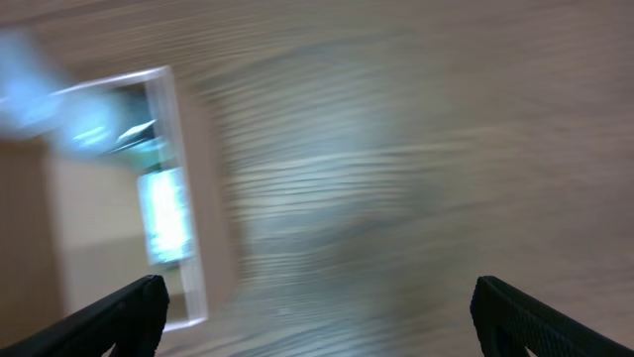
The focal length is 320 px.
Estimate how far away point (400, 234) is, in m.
0.319
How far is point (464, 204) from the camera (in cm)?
31.7
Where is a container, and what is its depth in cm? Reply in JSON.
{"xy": [188, 238], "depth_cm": 23.1}
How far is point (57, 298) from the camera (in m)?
0.322
